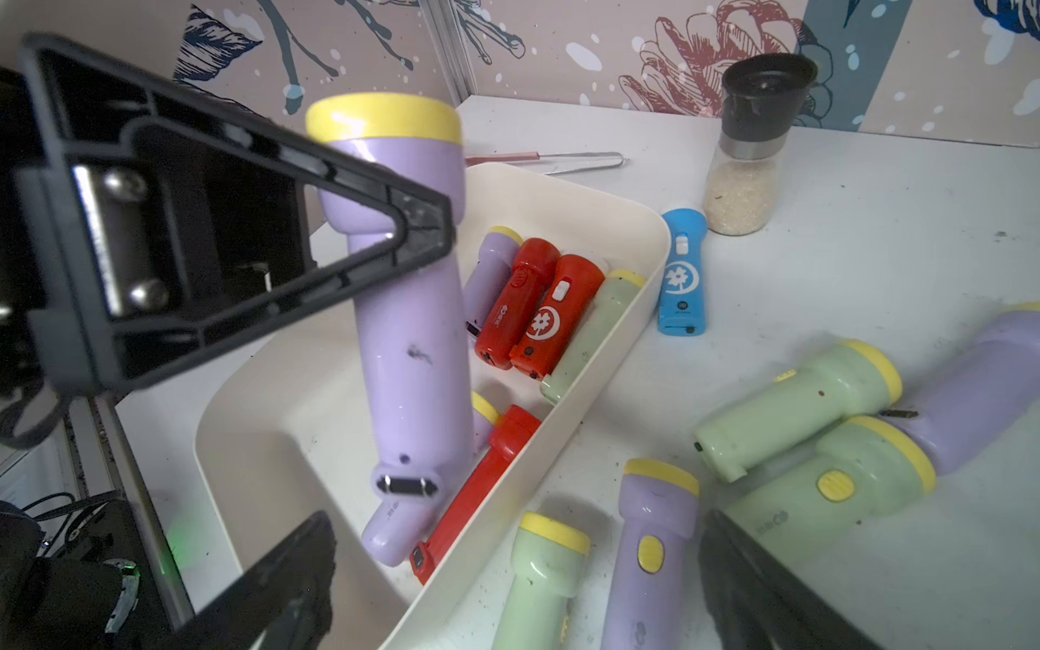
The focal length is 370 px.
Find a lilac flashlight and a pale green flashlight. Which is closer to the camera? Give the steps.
Lilac flashlight: at (417, 337), depth: about 10.2 cm
Pale green flashlight: at (544, 578), depth: about 20.8 cm
Depths: 10.2 < 20.8
Answer: lilac flashlight
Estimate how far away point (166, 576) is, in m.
0.307
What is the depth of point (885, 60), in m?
0.379
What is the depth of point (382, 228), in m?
0.096
